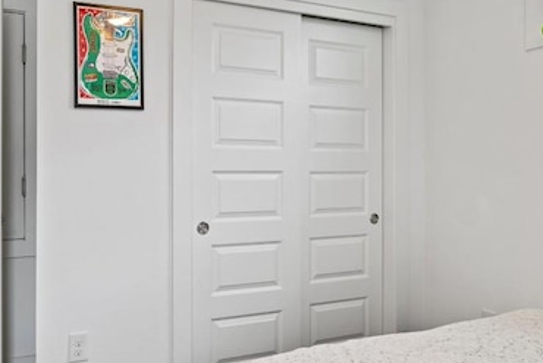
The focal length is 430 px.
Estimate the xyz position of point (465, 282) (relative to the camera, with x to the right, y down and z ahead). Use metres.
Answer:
(1.01, 0.53, 2.42)

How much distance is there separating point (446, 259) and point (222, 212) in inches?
51.3

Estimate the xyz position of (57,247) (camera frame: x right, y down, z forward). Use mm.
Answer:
(-915, 282, 1753)

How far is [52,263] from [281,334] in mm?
1193

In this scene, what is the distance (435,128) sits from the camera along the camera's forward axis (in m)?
2.58

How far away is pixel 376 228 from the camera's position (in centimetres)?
262

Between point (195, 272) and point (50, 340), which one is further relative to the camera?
point (195, 272)

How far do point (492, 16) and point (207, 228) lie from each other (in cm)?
174

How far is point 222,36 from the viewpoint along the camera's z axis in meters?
2.11

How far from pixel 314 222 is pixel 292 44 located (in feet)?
3.15

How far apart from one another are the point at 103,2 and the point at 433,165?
196 cm

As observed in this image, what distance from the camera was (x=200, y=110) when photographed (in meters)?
2.07

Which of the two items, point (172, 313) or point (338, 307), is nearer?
point (172, 313)

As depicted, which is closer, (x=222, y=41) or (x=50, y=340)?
(x=50, y=340)

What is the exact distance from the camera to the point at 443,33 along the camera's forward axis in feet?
8.24

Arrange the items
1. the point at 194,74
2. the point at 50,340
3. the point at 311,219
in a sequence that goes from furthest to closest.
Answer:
the point at 311,219 > the point at 194,74 > the point at 50,340

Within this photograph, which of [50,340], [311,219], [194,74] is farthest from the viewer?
[311,219]

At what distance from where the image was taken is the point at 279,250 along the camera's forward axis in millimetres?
2269

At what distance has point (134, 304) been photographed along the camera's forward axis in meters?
1.91

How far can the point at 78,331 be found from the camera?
179 centimetres

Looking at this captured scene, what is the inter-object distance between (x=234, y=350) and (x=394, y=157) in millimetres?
1388

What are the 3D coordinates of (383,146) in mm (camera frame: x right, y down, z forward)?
(639, -206, 2614)

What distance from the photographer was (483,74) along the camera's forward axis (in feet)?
7.55
